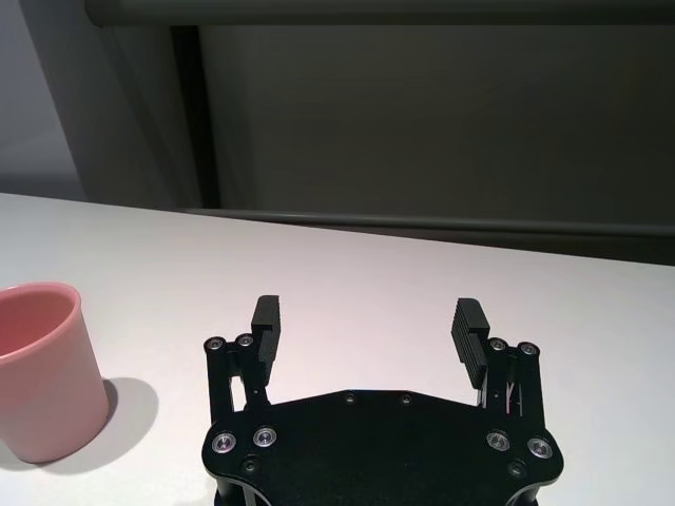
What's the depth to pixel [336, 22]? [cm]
60.0 cm from the camera.
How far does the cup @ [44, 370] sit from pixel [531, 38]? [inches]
I'd say 34.0 in.
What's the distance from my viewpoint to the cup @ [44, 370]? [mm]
It's about 204 mm away.
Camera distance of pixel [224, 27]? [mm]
The depth is 805 mm.
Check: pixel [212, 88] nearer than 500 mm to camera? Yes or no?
no
